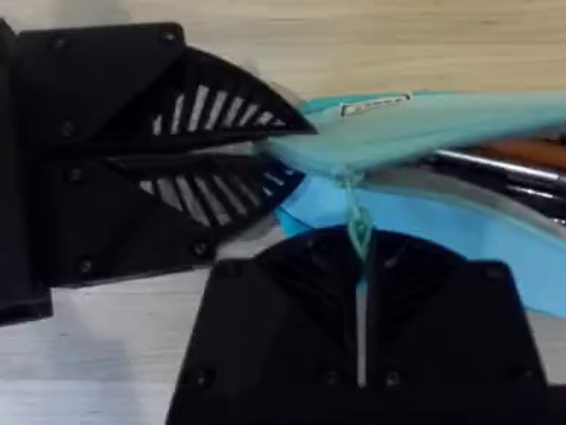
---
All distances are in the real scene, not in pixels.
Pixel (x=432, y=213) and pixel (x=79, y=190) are 122mm apart.
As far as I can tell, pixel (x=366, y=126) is 201mm from the camera.
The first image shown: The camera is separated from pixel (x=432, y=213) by 197mm.
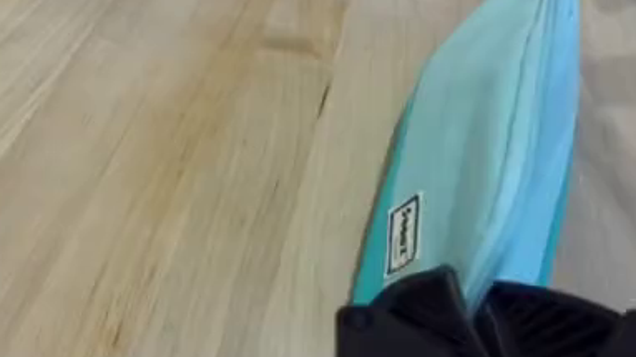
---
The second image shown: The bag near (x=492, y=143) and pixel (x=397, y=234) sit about 48mm from each other.
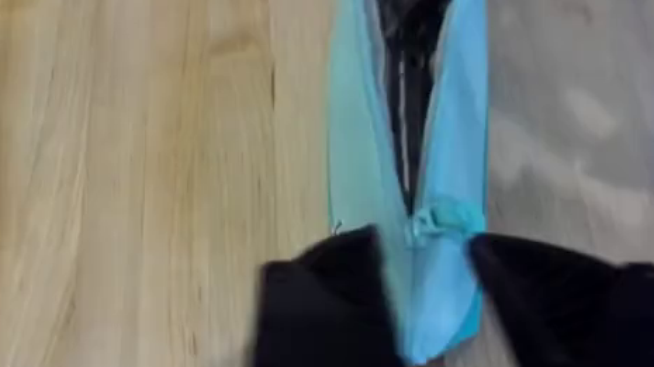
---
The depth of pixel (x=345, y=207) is 267mm.
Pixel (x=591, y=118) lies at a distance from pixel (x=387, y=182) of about 161mm.
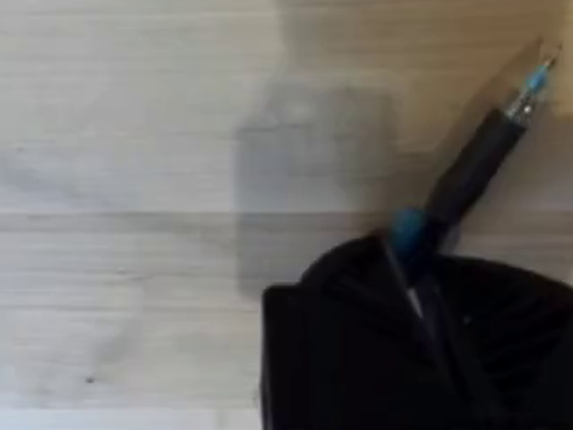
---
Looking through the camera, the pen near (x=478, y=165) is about 182mm away.
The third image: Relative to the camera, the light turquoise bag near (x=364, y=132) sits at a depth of 258mm.
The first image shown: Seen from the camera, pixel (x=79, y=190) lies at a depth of 179mm.
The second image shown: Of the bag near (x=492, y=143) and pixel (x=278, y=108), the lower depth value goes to the bag near (x=492, y=143).
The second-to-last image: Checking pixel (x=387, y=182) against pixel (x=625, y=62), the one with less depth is pixel (x=387, y=182).
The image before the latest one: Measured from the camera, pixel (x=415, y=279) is 233mm away.
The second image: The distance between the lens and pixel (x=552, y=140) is 212mm.
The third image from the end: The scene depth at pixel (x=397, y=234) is 227mm.
